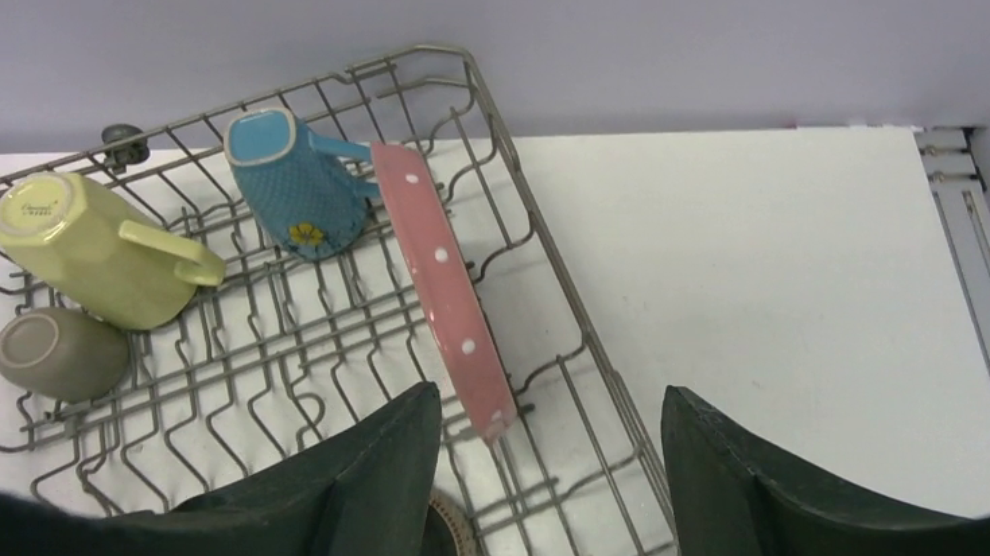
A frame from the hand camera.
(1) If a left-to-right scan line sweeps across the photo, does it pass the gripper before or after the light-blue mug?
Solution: after
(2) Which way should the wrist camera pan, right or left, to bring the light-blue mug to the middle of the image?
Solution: left
